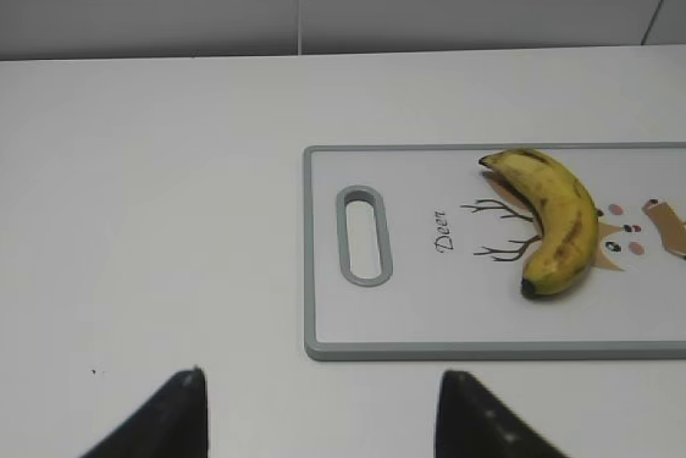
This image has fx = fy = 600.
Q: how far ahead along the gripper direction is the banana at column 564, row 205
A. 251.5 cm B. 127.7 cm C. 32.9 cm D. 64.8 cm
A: C. 32.9 cm
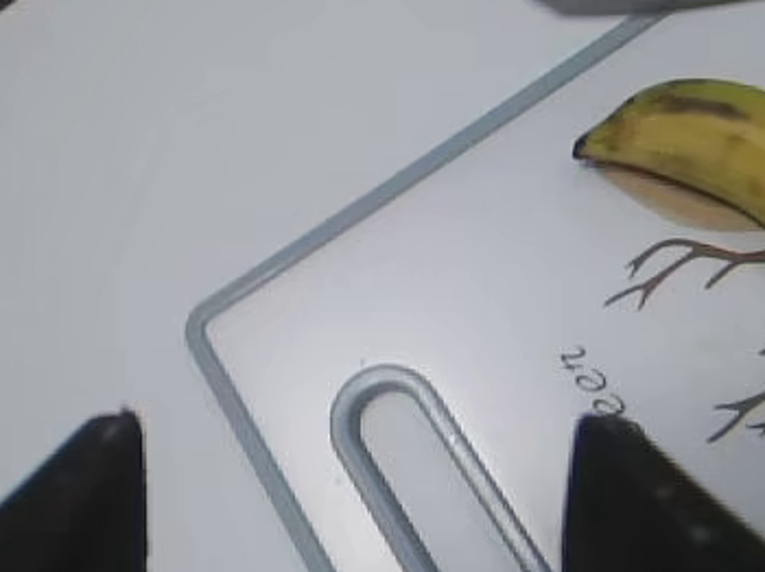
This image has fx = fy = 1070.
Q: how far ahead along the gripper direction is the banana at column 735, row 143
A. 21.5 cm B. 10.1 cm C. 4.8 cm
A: A. 21.5 cm
